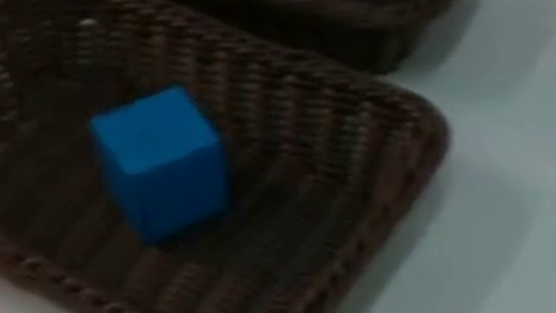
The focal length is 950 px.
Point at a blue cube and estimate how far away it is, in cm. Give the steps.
Location: (160, 148)
Opposite edges: (138, 100), (188, 225)
Size in the image = sqrt((188 - 138)^2 + (225 - 100)^2) = 135 px
True size ≈ 6.8 cm
Depth = focal length * true size / size in the image = 950 * 6.8 / 135 = 47.9 cm
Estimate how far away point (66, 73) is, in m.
0.581
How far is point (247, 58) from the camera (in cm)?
52.3
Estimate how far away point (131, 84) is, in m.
0.573
